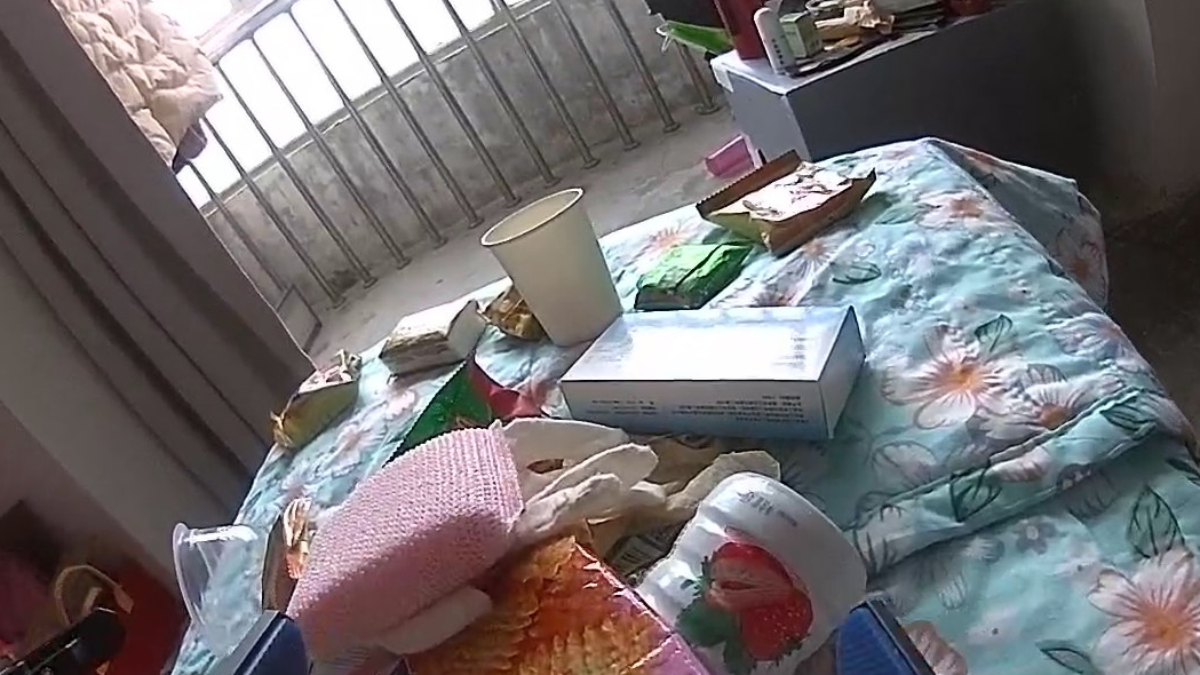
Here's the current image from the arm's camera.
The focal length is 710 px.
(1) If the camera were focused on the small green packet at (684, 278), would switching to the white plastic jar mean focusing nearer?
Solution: yes
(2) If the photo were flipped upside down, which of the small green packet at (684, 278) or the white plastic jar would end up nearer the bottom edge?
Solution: the small green packet
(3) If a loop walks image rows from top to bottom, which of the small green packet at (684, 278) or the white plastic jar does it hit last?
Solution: the white plastic jar
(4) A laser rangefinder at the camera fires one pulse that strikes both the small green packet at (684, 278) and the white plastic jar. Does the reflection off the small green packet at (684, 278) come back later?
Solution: yes
